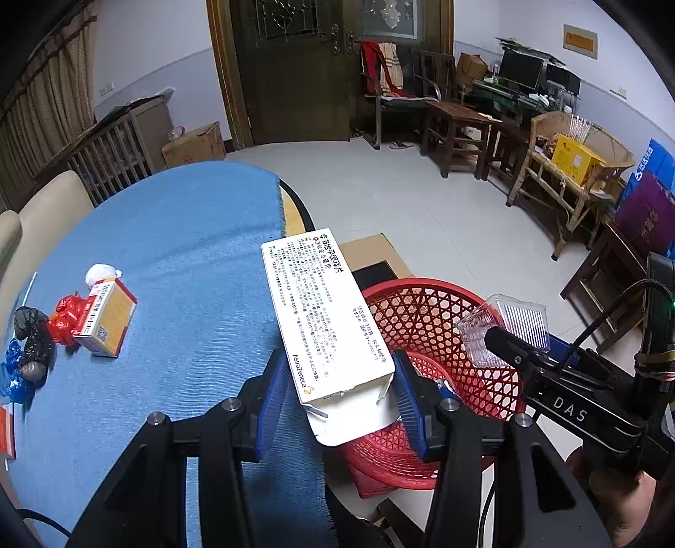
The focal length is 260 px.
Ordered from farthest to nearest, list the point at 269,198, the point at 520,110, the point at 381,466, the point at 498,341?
the point at 520,110 > the point at 269,198 > the point at 381,466 > the point at 498,341

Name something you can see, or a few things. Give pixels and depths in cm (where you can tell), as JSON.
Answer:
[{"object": "dark wrapper", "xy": [32, 337]}, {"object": "wicker bench", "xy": [565, 177]}, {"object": "beige chair", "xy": [47, 211]}, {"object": "blue cloth", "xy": [177, 261], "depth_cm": 30.2}, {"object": "white wad", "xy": [101, 275]}, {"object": "orange-and-white box", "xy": [108, 323]}]

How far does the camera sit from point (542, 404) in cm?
9.3

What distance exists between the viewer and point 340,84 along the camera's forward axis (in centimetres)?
175.1

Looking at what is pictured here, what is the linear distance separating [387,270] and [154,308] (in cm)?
40.3

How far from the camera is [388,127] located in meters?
2.181

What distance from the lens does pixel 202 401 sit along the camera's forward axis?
7.51 inches

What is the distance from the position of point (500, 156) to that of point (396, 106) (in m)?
0.952

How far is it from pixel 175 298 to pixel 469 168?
2.200 metres

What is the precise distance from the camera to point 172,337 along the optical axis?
0.232 metres

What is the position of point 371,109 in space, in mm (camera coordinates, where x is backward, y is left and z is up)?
(-2028, -339, 1743)

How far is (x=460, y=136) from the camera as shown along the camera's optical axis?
160.0 cm

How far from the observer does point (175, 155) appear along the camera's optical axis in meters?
1.671

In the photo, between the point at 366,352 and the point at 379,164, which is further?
the point at 379,164

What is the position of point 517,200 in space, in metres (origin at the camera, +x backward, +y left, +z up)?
(-1.483, -1.333, 0.675)

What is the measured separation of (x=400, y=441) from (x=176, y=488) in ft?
1.092

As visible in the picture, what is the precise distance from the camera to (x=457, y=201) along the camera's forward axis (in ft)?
4.777

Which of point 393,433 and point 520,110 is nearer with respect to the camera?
point 393,433
